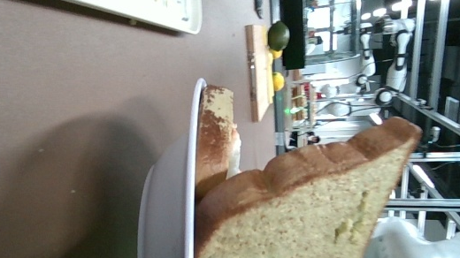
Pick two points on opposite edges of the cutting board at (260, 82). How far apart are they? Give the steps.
Actual span ≈ 23.7 cm
Edges: (257, 25), (263, 116)
Apparent span = √((263 − 257)² + (116 − 25)²) = 91 px
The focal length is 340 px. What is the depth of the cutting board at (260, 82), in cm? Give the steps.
Distance = focal length × actual span / apparent span = 340 × 23.7 / 91 = 88.5 cm
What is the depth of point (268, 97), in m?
1.072
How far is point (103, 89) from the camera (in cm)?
23.1
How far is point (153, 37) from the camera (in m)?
0.311
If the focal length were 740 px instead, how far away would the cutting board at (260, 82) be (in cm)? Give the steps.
Distance = focal length × actual span / apparent span = 740 × 23.7 / 91 = 192.7 cm
